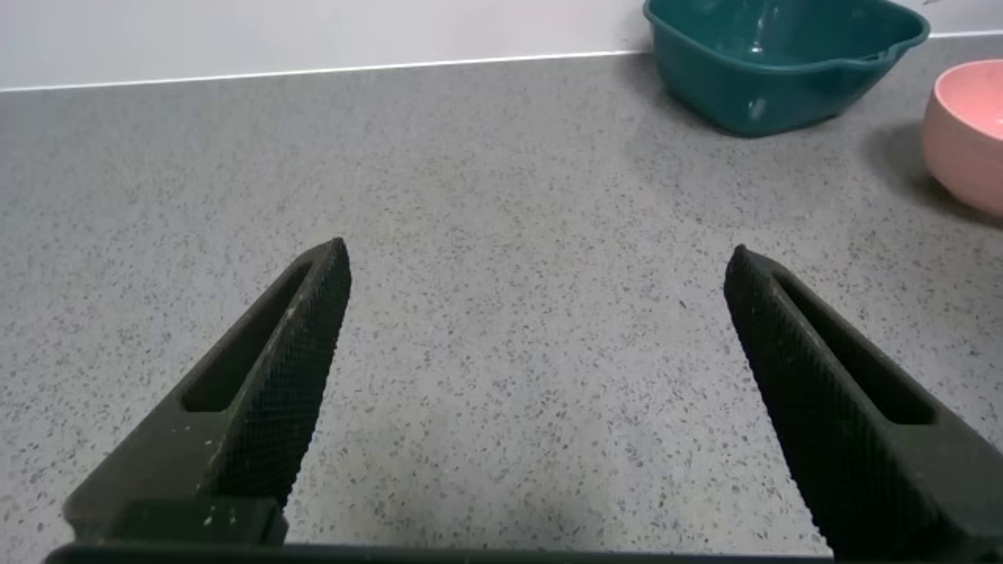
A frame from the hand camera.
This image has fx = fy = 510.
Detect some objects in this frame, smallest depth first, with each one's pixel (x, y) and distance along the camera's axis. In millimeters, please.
pink bowl: [963, 122]; 343 mm
teal plastic container: [749, 68]; 398 mm

